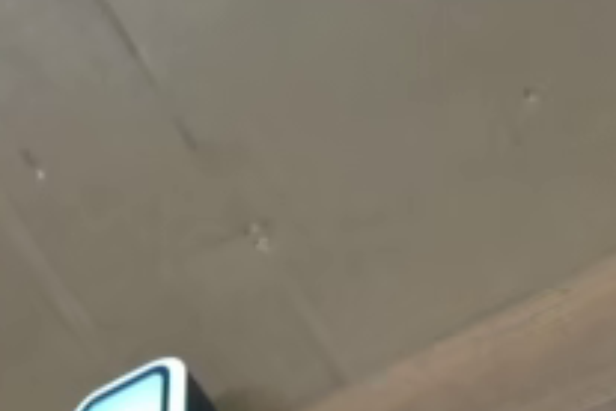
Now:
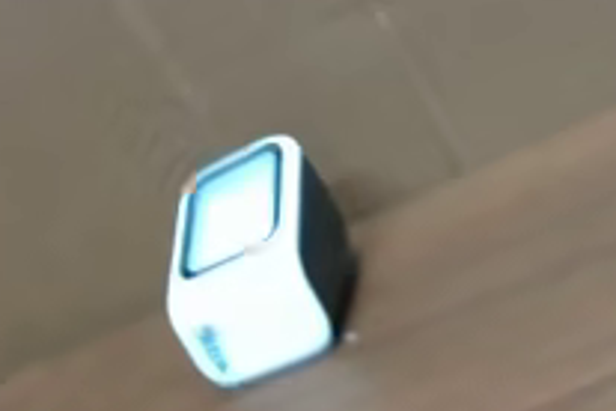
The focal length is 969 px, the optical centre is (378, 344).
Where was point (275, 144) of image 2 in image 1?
[162, 366]
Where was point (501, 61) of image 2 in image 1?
[376, 279]
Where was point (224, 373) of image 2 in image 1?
out of view
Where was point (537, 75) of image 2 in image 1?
[410, 292]
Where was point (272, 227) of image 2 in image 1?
out of view
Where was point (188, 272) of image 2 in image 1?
out of view
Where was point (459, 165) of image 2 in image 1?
[342, 375]
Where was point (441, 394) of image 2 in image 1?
out of view
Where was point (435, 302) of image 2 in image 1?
out of view
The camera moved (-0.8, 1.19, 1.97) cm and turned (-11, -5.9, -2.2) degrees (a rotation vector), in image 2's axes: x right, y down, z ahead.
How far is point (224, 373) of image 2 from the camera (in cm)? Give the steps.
Match in image 1: out of view, so can't triangulate
Depth: about 55.5 cm
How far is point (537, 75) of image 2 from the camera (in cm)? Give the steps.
Match in image 1: (410, 292)
Lens distortion: small
With the camera's turn undone = (410, 292) rotated by (11, 5.9, 2.2) degrees = (519, 103)
Parallax in y = 103 - 75 = 28 px
Pixels from centre = 103 - 344 = -241 px
Depth = (focal length * move down - pixels from centre * move ahead) / parallax = (969 * 1.19 - (-241) * 1.97) / 28 = (1153.11 - (-474.77)) / 28 = 1627.88 / 28 = 58.1 cm
